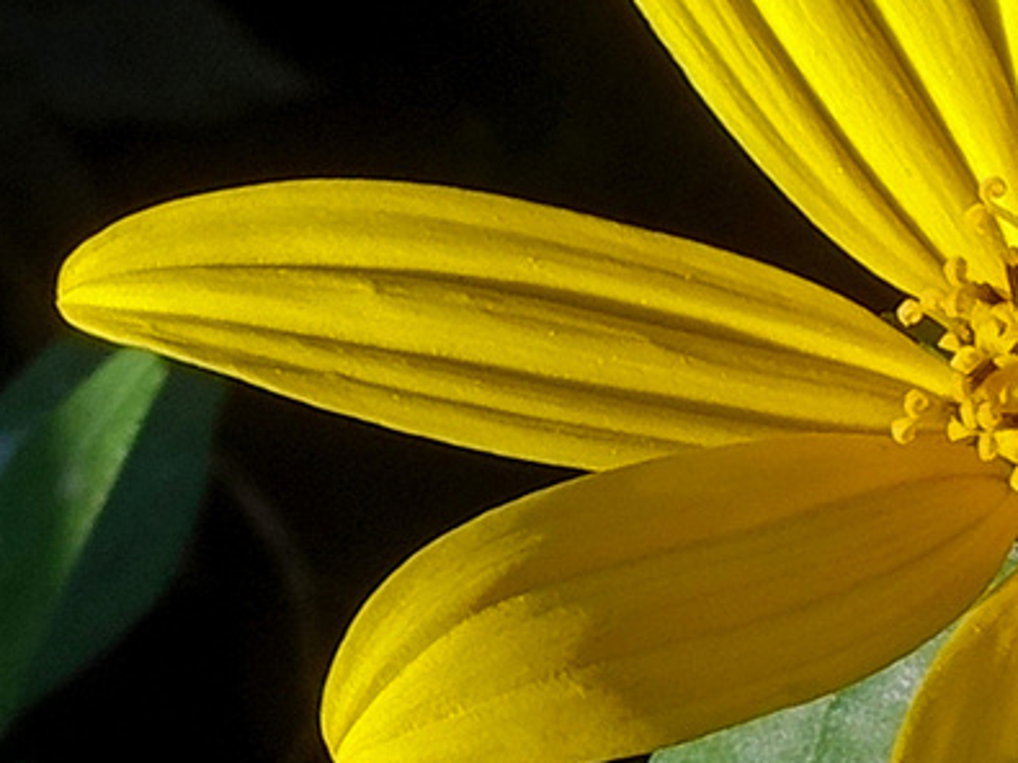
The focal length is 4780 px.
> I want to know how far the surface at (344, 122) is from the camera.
23.7cm
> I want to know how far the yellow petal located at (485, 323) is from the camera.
15.9cm
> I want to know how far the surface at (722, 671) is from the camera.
15.5cm
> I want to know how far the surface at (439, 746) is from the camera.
14.7cm
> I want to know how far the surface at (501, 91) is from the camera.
24.1cm
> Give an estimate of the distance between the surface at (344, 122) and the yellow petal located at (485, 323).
8.1cm
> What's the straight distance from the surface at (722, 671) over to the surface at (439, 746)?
1.2cm
